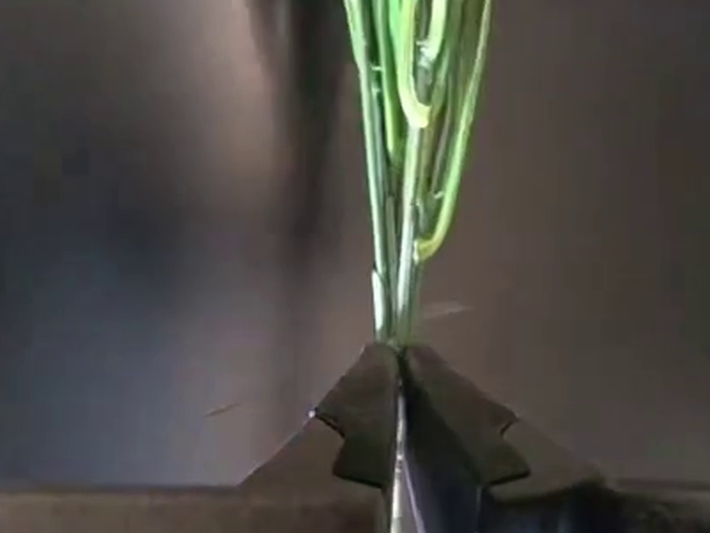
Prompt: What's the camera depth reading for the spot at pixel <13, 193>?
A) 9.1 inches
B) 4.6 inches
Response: B

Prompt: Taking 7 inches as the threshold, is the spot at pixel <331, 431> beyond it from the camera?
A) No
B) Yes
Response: A

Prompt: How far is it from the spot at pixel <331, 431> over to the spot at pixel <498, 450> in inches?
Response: 0.8 inches

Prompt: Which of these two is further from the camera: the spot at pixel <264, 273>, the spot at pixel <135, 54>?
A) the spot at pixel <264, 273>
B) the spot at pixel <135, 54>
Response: A

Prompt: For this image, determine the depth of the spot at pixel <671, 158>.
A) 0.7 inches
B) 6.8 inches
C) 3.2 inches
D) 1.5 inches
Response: B

